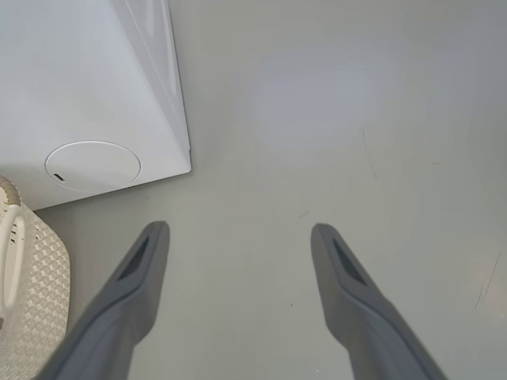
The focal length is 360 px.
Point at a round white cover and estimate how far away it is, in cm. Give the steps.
Location: (91, 164)
Edges: (46, 159), (138, 173)
Size in pixels = sqrt((138 - 46)**2 + (173 - 159)**2) = 93 px
True size ~ 9.8 cm
Depth = focal length * true size / size in pixels = 360 * 9.8 / 93 = 37.9 cm
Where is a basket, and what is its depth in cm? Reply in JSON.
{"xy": [39, 262], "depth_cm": 33.0}
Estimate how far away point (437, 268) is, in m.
0.339
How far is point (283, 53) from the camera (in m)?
0.504
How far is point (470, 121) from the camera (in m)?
0.400
